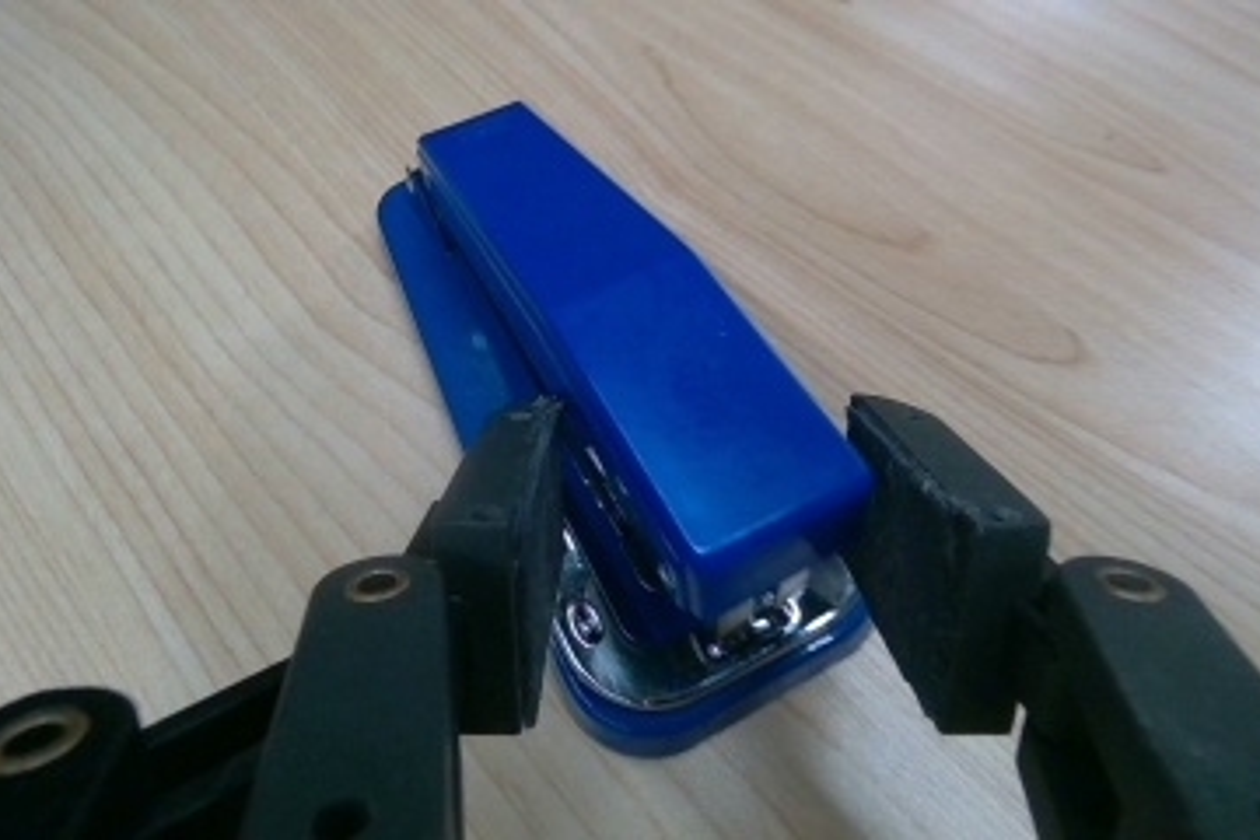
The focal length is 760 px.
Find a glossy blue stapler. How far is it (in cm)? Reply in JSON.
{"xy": [572, 306], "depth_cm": 9.9}
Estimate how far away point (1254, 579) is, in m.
0.14
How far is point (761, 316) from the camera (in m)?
0.17
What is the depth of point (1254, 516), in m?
0.14
